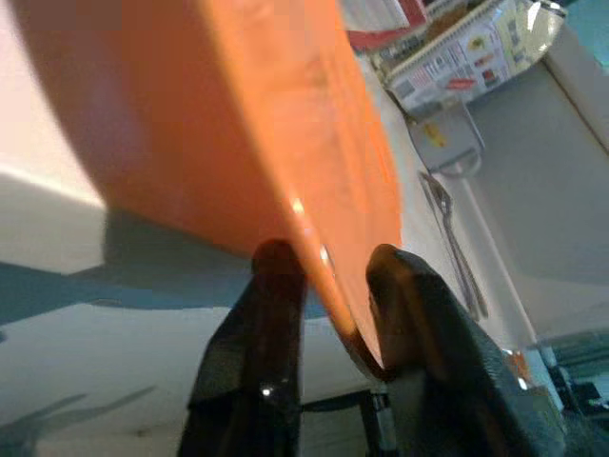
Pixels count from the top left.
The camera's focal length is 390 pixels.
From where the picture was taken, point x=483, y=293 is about 47.5 cm away.
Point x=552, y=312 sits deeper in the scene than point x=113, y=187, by 37.4 cm.
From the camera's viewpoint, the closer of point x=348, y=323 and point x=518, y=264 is point x=348, y=323.
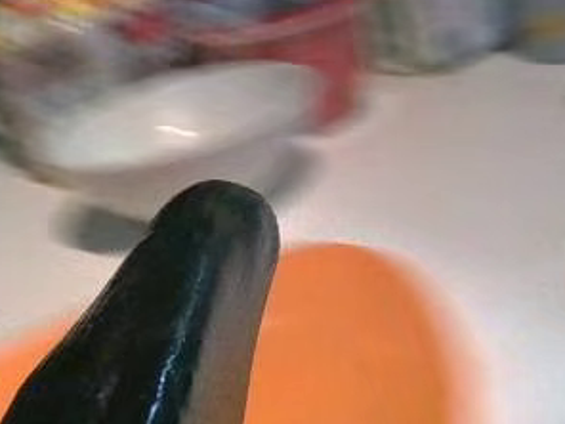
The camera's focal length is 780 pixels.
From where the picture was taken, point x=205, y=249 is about 8.0 cm away.
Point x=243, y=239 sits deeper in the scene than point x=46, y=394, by 2.1 cm.
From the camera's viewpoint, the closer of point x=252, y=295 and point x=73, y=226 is point x=252, y=295.
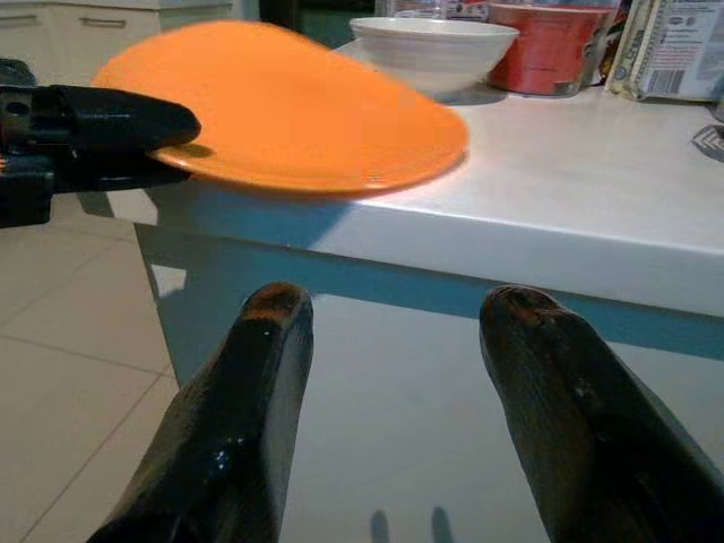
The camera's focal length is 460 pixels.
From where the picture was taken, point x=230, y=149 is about 23.8 cm away.
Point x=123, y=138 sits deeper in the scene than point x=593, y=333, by 10.9 cm.
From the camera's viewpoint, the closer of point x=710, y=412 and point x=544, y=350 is point x=544, y=350.
